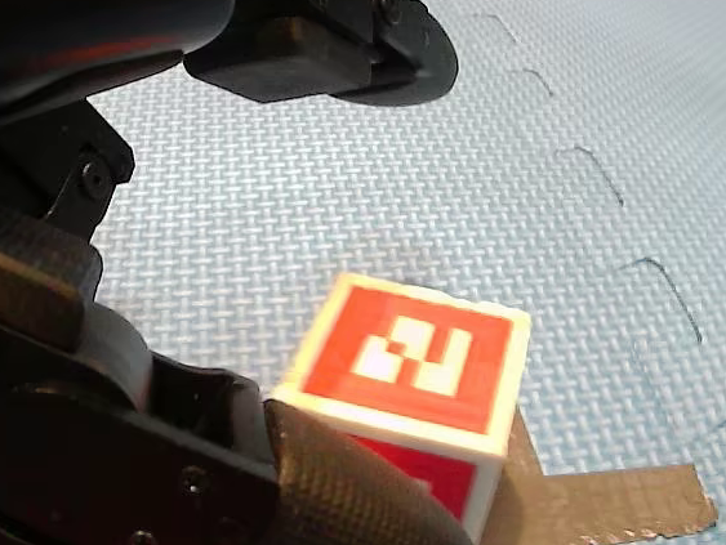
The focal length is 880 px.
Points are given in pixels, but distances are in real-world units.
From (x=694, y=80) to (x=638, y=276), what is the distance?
5.80 inches

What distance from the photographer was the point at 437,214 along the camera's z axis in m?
0.229

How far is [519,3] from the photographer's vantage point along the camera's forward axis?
1.194 feet

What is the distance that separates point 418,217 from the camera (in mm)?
228

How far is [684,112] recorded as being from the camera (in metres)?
0.303

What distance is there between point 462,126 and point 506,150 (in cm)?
1.7

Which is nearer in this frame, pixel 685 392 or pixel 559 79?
pixel 685 392

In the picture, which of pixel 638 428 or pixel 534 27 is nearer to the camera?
pixel 638 428

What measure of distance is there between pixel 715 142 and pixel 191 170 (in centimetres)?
18.6

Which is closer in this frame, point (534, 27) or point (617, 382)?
point (617, 382)

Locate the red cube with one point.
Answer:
(417, 379)

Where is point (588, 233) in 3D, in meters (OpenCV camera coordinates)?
(0.063, -0.011, 0.233)

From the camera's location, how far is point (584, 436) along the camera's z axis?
18.0 centimetres

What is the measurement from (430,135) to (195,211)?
78 millimetres

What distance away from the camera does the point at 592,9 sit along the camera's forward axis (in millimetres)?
372

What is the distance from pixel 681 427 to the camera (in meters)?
0.186

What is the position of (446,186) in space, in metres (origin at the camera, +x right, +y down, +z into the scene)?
(0.023, -0.024, 0.240)

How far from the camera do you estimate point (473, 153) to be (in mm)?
254
